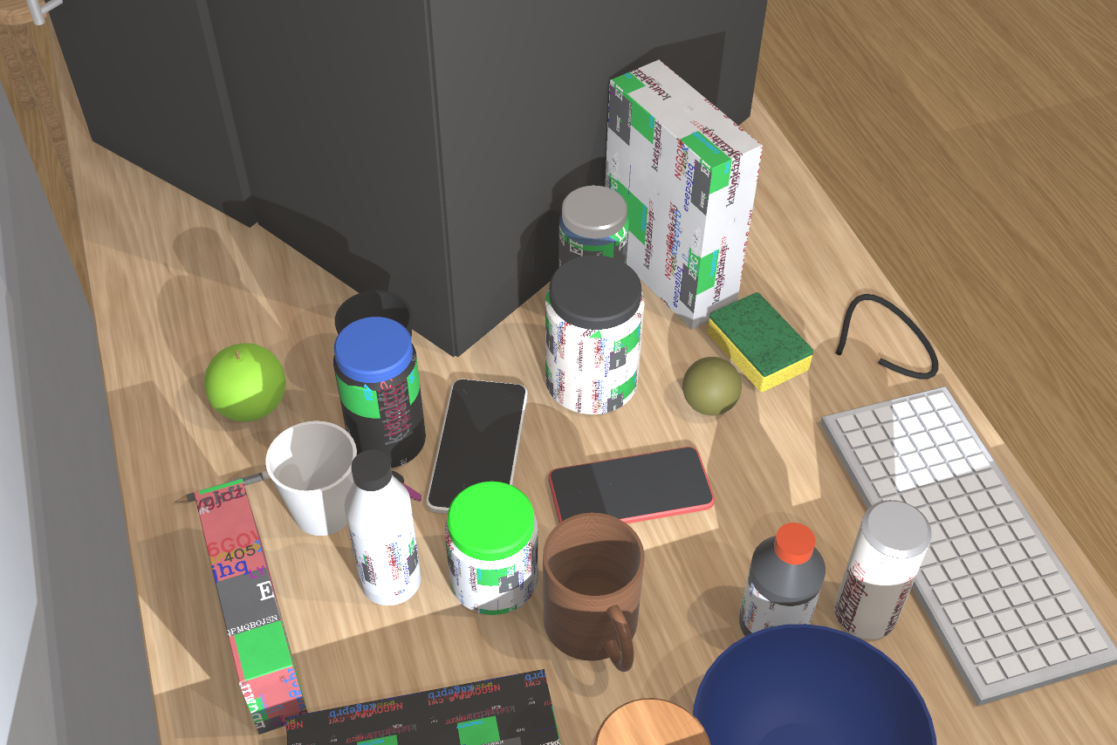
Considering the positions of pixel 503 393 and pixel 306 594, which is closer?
pixel 306 594

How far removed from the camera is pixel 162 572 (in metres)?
1.11

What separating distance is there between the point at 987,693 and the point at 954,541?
0.14m

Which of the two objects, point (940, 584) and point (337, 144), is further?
point (337, 144)

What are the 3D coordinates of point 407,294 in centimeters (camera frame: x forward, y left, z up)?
(125.7, 14.8, 7.6)

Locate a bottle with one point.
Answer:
[381,530]

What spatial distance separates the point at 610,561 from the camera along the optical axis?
1077 mm

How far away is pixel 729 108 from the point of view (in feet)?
4.81

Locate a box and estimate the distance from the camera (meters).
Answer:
(250, 606), 0.987 meters

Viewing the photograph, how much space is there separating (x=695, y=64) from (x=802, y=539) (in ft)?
1.90

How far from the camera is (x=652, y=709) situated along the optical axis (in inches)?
34.39

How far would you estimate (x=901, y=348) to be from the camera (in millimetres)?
1283

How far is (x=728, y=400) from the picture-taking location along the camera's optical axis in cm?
119.2

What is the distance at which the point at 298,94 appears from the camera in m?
1.17

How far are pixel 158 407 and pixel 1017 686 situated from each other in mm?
804

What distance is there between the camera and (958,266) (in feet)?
7.92

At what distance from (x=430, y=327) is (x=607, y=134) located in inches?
10.16

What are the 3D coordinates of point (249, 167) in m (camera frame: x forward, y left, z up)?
(1.325, 0.319, 0.211)

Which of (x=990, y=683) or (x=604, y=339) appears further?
(x=604, y=339)
